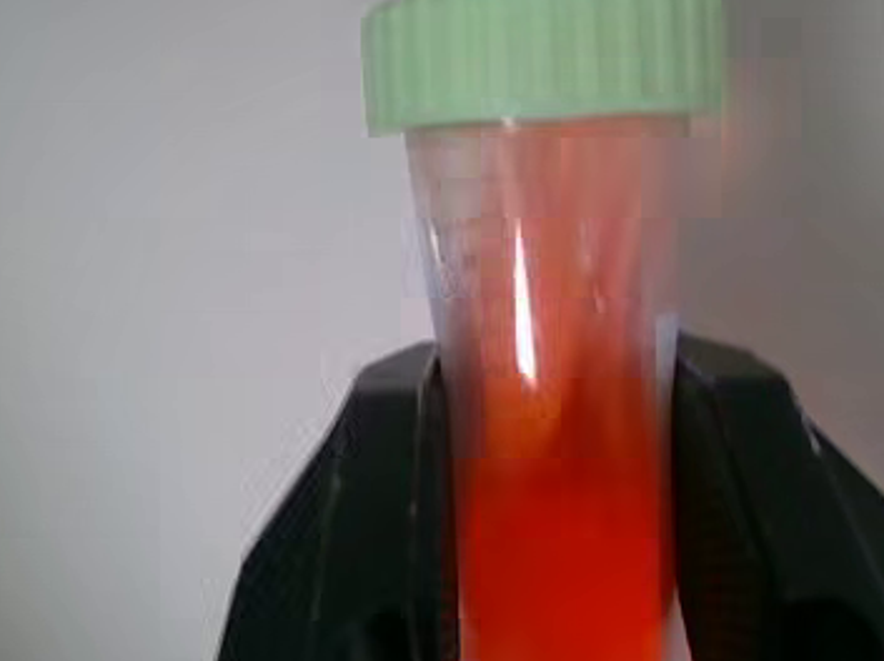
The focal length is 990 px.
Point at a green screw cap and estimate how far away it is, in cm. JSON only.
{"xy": [539, 43], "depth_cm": 8.1}
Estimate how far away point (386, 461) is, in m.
0.077
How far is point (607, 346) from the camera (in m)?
0.087
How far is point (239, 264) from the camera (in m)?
0.152
